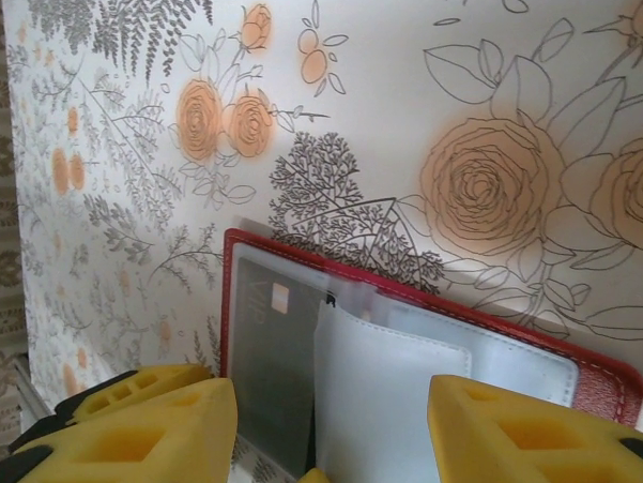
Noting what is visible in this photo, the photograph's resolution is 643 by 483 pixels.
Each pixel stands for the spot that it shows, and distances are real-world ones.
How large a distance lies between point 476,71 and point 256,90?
9.6 cm

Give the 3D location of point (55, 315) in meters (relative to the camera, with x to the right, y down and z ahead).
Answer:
(-0.262, 0.073, 0.411)

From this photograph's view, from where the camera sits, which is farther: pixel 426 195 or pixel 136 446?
pixel 426 195

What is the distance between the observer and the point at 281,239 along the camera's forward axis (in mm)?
177

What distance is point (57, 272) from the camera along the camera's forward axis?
1.282ft

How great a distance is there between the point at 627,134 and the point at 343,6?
97 millimetres

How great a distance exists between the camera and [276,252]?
0.176 m

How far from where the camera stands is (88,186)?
31.6 centimetres

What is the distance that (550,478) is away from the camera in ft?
0.190

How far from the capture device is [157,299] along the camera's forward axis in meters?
0.260

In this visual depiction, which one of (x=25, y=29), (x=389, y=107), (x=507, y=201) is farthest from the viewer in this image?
(x=25, y=29)

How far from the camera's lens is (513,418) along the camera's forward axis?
71mm

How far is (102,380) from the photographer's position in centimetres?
34.5

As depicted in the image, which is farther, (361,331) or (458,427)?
(361,331)

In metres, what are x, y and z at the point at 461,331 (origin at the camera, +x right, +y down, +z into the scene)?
(0.043, 0.027, 0.126)

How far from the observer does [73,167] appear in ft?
1.088

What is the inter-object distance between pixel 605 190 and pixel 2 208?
621 mm

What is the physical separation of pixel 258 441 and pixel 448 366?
0.112m

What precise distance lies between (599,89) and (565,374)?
0.072m

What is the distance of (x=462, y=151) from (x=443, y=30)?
36mm

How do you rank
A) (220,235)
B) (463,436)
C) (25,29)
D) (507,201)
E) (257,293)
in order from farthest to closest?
(25,29)
(220,235)
(257,293)
(507,201)
(463,436)

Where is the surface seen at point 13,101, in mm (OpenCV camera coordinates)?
(-316, -144, 427)

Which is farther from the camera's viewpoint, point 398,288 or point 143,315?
point 143,315
